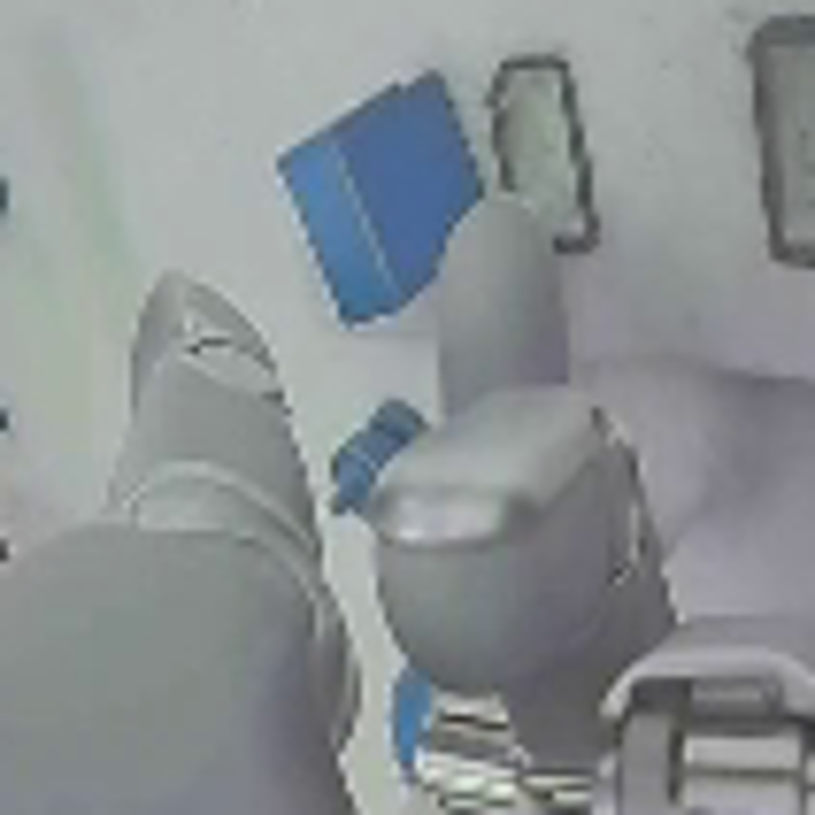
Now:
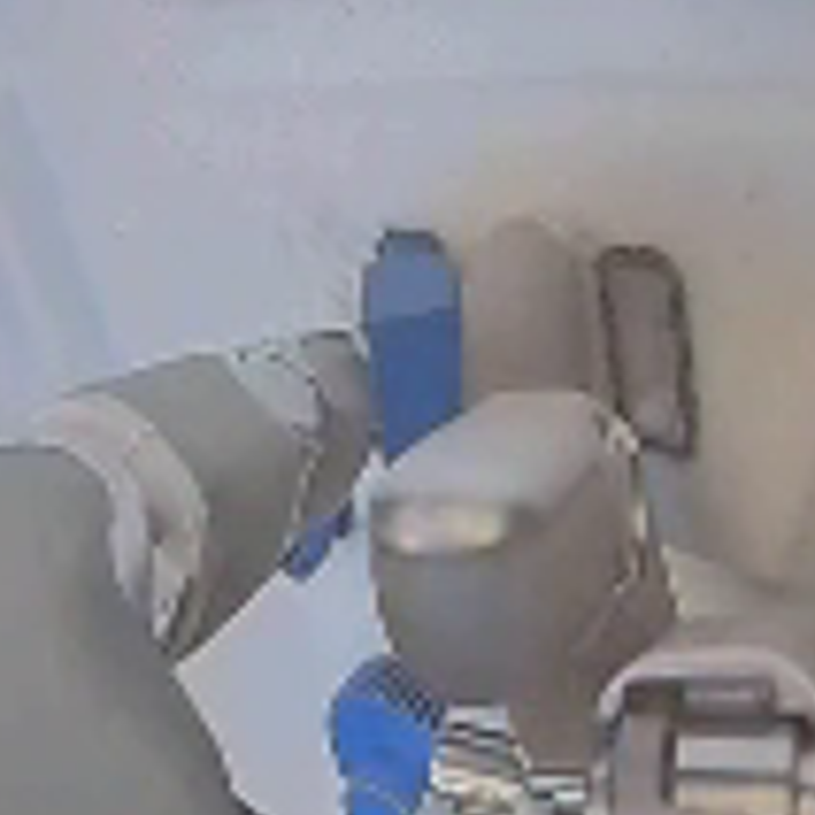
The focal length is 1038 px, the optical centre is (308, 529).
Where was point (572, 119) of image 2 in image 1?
out of view
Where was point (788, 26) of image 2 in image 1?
out of view
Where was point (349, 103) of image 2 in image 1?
out of view
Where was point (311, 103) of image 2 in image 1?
out of view
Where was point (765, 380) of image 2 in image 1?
out of view
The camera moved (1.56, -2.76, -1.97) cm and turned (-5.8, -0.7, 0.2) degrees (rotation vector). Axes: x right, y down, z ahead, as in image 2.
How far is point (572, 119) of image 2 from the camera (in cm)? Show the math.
Match in image 1: out of view, so can't triangulate
Depth by eye ≈ 11.2 cm
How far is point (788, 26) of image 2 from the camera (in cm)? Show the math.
Match in image 1: out of view, so can't triangulate
Depth by eye ≈ 9.3 cm
